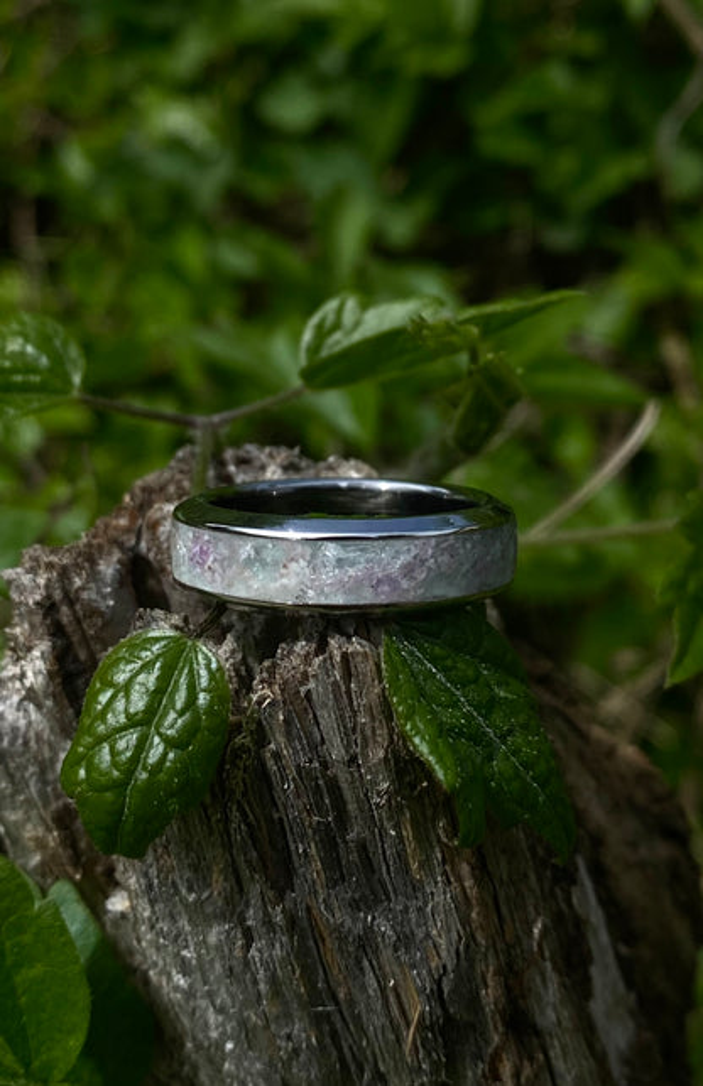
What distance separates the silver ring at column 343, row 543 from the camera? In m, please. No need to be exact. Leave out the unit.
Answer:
0.10
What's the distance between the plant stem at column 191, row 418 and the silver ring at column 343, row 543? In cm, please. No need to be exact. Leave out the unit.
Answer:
3
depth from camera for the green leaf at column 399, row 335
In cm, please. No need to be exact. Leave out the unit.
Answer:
12
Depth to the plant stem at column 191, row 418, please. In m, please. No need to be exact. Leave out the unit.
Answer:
0.13
